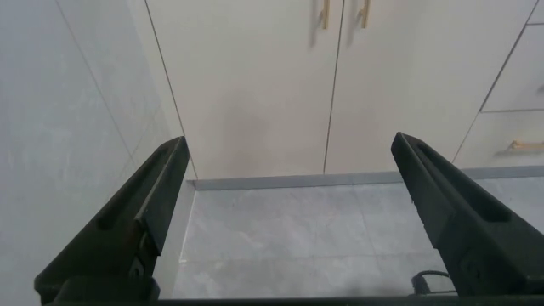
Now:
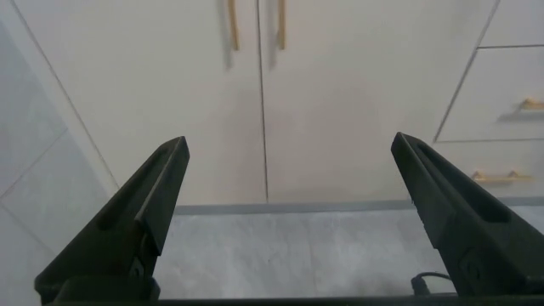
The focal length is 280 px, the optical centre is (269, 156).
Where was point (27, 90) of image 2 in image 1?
[139, 65]
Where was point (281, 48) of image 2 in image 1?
[363, 26]
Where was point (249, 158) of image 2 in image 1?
[315, 129]
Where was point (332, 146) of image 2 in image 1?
[390, 117]
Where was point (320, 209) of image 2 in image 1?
[366, 182]
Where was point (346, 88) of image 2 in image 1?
[409, 63]
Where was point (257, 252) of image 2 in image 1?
[314, 219]
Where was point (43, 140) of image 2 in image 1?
[147, 110]
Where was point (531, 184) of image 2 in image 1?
out of view
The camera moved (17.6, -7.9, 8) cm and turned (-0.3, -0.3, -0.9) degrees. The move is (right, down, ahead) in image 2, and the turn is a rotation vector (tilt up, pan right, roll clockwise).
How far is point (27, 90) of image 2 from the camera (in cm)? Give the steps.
In image 1: (139, 65)
Lens distortion: small
With the camera's turn undone = (139, 65) rotated by (0.3, 0.3, 0.9) degrees = (142, 62)
Disparity in x = 142 - 27 = 115 px
Pixels from centre = 142 - 269 = -127 px
Depth = (focal length * move right - pixels from centre * move ahead) / disparity = (280 * 17.6 - (-127) * 8) / 115 = (4928 - (-1016)) / 115 = 5944 / 115 = 51.7 cm
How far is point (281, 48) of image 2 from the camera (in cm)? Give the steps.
In image 1: (363, 26)
Lens distortion: small
With the camera's turn undone = (363, 26) rotated by (0.3, 0.3, 0.9) degrees = (367, 25)
Disparity in x = 367 - 281 = 86 px
Pixels from centre = 367 - 269 = 98 px
Depth = (focal length * move right - pixels from centre * move ahead) / disparity = (280 * 17.6 - 98 * 8) / 86 = (4928 - 784) / 86 = 4144 / 86 = 48.2 cm
